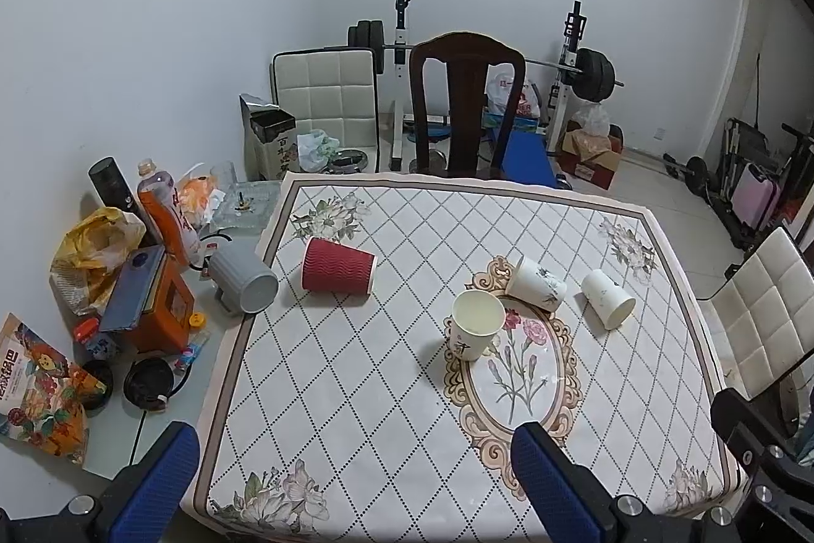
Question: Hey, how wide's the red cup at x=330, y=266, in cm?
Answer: About 7.2 centimetres across.

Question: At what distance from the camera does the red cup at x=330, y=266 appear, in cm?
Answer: It's roughly 57.1 centimetres from the lens.

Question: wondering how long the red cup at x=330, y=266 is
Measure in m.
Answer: I'd put the red cup at x=330, y=266 at 0.108 metres.

